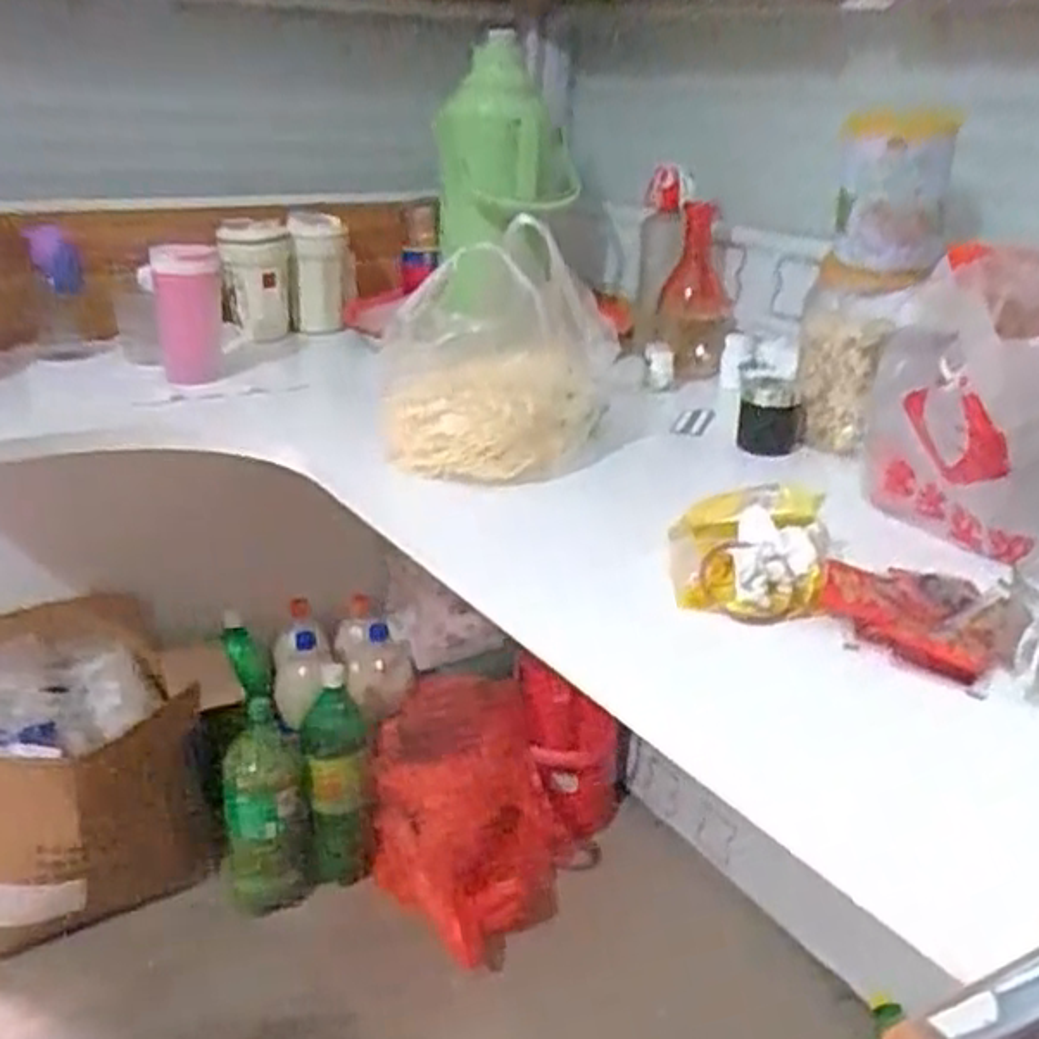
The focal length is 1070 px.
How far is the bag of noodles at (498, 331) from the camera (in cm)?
98.5
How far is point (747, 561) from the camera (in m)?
0.742
